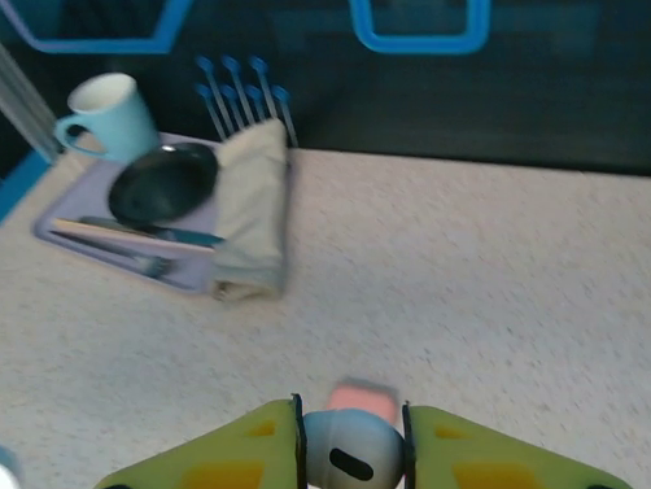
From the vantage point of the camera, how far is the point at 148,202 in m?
0.656

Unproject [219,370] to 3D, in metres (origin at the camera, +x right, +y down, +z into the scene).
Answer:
(-0.102, 0.122, 0.495)

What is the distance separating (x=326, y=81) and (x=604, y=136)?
314 millimetres

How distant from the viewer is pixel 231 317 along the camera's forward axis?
1.748 feet

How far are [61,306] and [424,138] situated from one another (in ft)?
1.526

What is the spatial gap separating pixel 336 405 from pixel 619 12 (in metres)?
0.423

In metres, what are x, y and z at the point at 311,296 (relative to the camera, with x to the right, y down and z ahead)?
(-0.014, 0.054, 0.528)

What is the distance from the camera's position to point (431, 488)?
0.200 ft

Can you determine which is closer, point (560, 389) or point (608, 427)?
point (608, 427)

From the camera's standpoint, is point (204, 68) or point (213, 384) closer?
point (213, 384)

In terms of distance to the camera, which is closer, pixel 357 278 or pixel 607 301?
pixel 607 301

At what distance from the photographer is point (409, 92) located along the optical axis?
1.856ft

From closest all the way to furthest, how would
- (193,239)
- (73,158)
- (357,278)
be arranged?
(357,278) < (193,239) < (73,158)

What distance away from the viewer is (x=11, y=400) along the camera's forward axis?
0.523 meters

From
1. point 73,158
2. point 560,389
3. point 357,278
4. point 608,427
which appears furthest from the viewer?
point 73,158

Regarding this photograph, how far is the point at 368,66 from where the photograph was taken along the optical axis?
1.830ft

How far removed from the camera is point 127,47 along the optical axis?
0.652 meters

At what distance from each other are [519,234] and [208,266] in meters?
0.337

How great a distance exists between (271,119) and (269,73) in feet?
0.208

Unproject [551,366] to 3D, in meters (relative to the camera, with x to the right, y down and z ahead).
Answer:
(0.196, 0.106, 0.429)

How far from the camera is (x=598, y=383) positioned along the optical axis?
41.1cm

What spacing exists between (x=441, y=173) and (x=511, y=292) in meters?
0.183

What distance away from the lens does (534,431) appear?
0.399m
